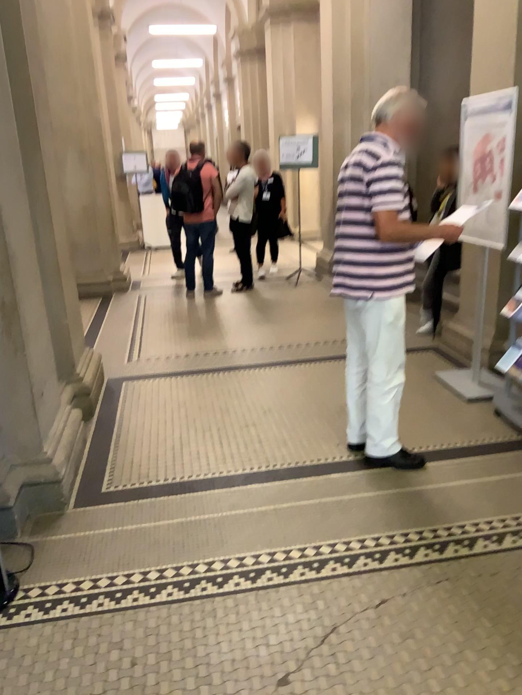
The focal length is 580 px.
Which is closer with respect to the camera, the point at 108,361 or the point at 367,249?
the point at 367,249

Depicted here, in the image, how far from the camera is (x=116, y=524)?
2570 millimetres

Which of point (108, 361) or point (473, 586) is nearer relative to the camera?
point (473, 586)

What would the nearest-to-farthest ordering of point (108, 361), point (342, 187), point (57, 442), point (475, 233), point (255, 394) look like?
point (342, 187) < point (57, 442) < point (475, 233) < point (255, 394) < point (108, 361)

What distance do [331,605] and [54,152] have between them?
3.08 m

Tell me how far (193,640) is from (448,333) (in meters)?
3.30

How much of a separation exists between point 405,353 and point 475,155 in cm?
160

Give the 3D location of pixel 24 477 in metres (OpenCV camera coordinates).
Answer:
(-1.07, 0.60, 2.60)

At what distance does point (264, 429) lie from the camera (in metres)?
3.41

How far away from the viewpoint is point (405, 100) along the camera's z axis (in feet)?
8.71

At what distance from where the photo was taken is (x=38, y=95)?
11.1 feet

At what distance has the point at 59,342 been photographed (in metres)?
3.39

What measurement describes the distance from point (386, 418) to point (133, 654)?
5.12ft

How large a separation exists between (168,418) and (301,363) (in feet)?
4.11

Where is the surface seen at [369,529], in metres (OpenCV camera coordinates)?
(0.45, 0.78, 2.44)

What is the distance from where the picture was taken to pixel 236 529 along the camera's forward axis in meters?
2.48

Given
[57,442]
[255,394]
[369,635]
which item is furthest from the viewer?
[255,394]

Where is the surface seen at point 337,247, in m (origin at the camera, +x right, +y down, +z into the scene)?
(0.35, -0.46, 2.69)

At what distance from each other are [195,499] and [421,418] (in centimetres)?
146

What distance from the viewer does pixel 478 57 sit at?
3.79 m

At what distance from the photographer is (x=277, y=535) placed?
2434 millimetres

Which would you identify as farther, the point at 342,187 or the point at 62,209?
the point at 62,209

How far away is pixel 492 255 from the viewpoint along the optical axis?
3572 millimetres
